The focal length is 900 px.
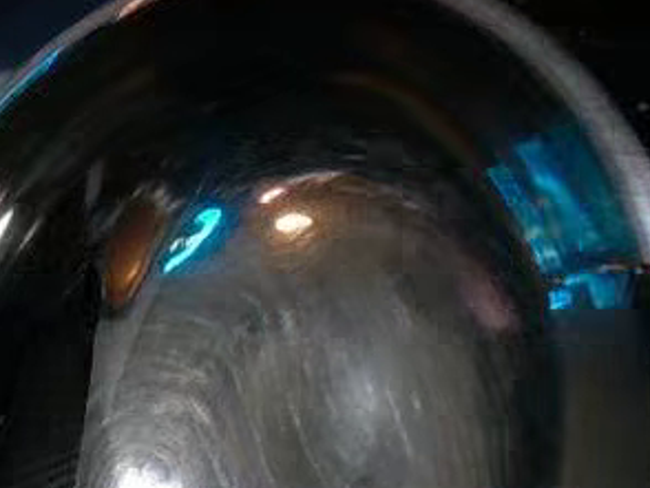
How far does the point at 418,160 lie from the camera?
0.571ft

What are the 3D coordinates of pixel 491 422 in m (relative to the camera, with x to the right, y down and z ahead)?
(0.029, 0.031, 0.161)

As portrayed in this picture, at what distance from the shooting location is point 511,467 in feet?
0.529

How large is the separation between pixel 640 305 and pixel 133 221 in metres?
0.123

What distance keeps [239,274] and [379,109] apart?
47 mm

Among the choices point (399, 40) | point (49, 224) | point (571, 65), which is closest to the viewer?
point (571, 65)

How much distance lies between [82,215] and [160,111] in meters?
0.030

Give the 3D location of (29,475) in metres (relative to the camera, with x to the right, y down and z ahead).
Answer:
(-0.027, 0.021, 0.082)

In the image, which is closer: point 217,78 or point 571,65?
point 571,65

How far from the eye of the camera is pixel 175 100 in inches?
7.52

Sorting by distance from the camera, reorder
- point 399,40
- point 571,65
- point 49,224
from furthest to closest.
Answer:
point 49,224 → point 399,40 → point 571,65

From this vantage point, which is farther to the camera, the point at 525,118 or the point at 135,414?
the point at 135,414

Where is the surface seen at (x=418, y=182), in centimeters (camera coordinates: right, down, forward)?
(1.8, -1.3, 17.5)

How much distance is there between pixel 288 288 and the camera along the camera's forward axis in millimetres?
186

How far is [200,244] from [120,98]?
37 mm

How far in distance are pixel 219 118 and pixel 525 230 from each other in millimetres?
72

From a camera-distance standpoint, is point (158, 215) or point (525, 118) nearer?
point (525, 118)

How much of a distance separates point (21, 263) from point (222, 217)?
4.5cm

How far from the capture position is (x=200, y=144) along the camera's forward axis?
194mm

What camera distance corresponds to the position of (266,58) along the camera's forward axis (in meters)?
0.181

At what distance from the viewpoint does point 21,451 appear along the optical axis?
8.0 centimetres

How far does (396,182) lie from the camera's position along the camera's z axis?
0.178 m

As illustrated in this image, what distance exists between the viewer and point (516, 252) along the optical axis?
16.0 centimetres
